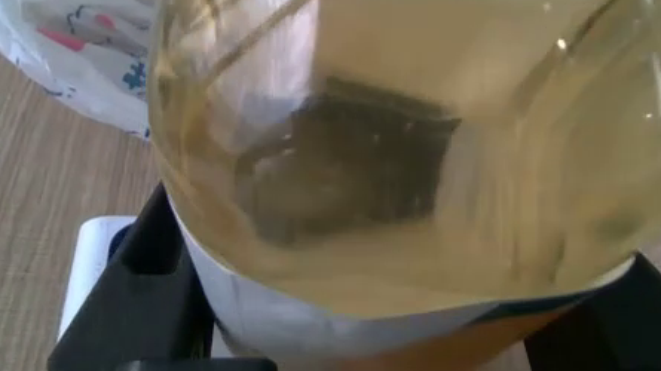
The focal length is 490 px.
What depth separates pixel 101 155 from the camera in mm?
248

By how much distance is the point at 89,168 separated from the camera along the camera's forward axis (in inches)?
9.49

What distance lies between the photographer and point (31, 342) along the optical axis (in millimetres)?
189

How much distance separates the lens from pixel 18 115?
0.24 m

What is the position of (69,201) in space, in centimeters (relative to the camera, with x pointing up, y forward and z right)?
(-0.7, 22.7, -12.5)

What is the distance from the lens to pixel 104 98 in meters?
0.24

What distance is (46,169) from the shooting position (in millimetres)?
231

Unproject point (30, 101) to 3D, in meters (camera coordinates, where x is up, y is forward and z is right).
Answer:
(0.045, 0.249, -0.161)

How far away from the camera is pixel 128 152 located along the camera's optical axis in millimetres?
255

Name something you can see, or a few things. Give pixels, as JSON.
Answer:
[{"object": "bottle", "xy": [430, 109]}]

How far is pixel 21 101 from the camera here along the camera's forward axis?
24.7 cm
